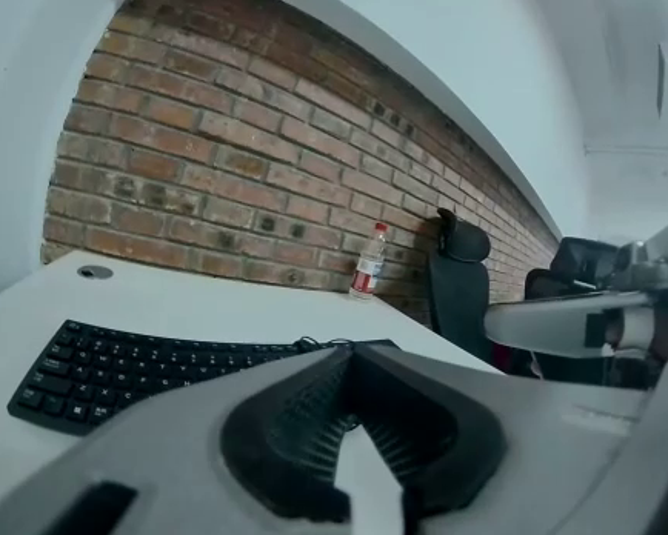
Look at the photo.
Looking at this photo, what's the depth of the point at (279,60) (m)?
about 0.465 m

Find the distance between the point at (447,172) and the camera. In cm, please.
about 87.3 cm

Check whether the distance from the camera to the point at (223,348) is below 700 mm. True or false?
true

